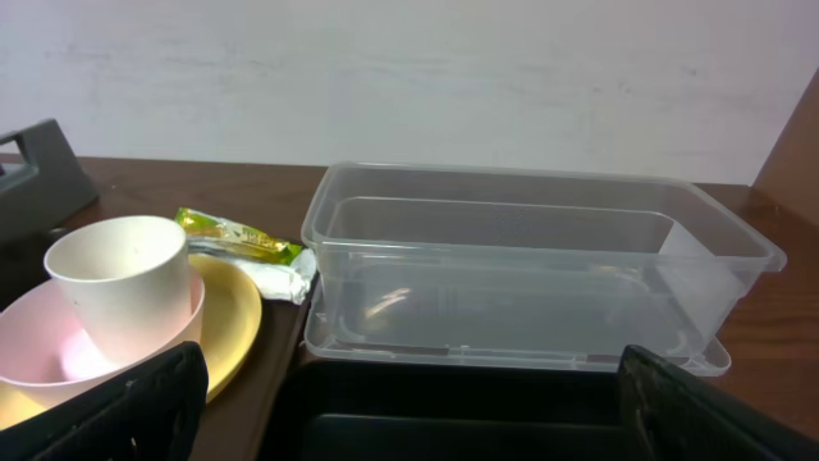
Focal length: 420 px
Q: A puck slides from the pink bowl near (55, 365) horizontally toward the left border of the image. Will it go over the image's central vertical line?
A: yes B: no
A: B
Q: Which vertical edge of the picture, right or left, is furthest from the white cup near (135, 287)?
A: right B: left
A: A
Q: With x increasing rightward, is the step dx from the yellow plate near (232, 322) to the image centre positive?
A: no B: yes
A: B
